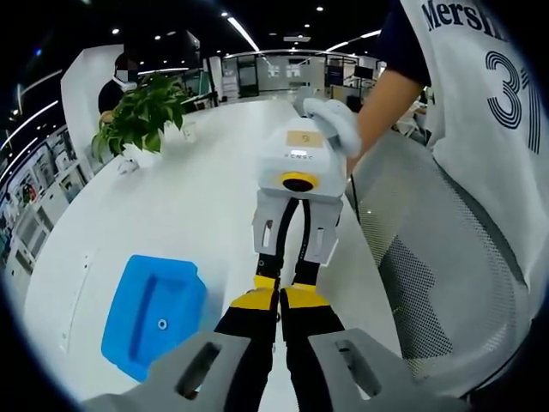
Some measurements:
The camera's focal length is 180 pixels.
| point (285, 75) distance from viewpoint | 4826 millimetres. |
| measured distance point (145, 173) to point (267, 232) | 585 millimetres. |
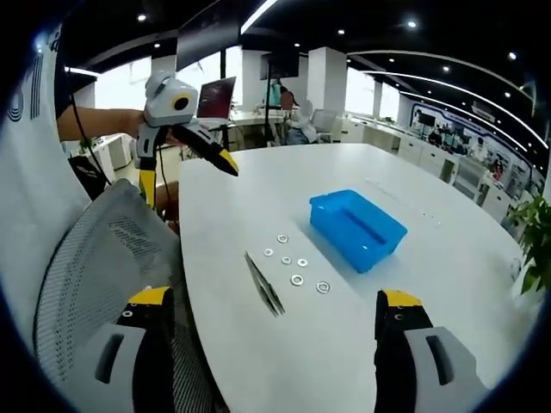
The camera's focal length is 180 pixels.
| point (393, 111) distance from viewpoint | 4888 millimetres. |
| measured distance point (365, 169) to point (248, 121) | 1860 millimetres. |
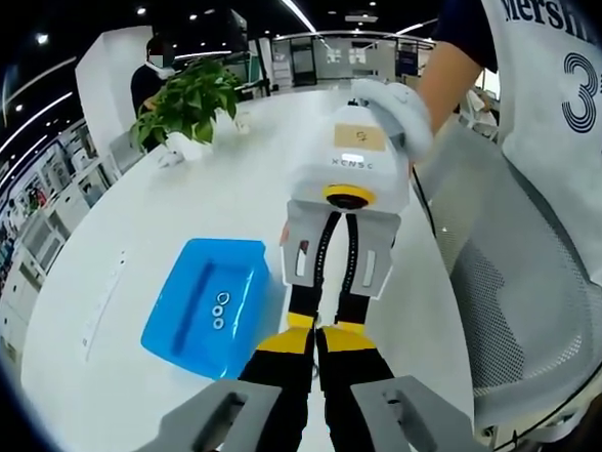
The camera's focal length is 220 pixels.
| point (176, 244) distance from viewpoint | 356 millimetres. |
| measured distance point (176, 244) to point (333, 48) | 6414 millimetres. |
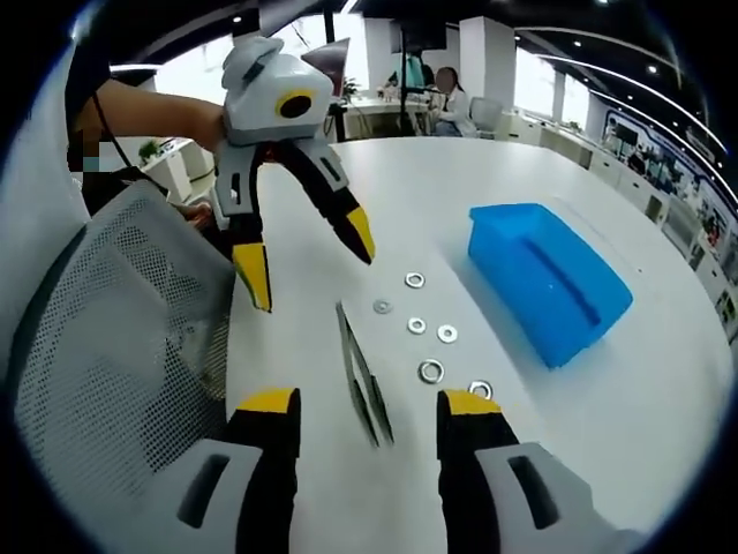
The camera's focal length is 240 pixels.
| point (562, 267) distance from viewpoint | 221 millimetres. |
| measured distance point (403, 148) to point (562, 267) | 486 millimetres. |
